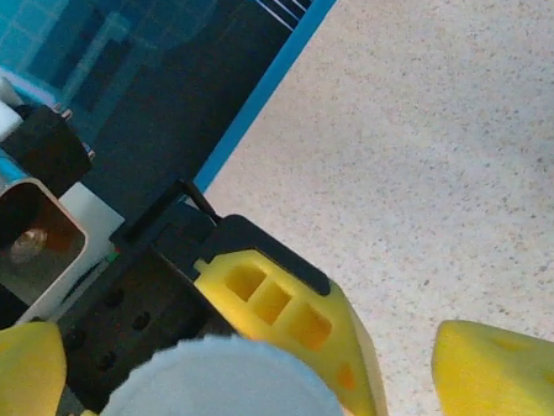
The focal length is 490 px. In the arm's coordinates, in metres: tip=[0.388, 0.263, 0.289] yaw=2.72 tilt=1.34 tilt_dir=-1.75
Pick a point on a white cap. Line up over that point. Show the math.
White cap: pixel (236, 396)
Going straight down, the gripper lands at: (385, 403)
Gap right in the image ≈ 0.013 m (measured in the arm's xy plane; from this camera angle, the point appears left of the landing spot)
Gap up in the image ≈ -0.016 m
Image right, in the arm's axes = (cos(yaw), sin(yaw)) = (cos(2.72), sin(2.72)) = (-0.912, 0.409)
Image up, in the arm's axes = (-sin(yaw), cos(yaw)) = (-0.409, -0.912)
Move = gap right × image right + gap up × image up = 0.013 × (-0.912, 0.409) + (-0.016) × (-0.409, -0.912) = (-0.005, 0.020) m
Target = tip + move = (0.388, 0.263) + (-0.005, 0.020) = (0.383, 0.283) m
Distance to move = √((-0.005)² + 0.020²) = 0.021 m
Lined up before moving (within 0.02 m)? 0.021 ≥ 0.02, so no
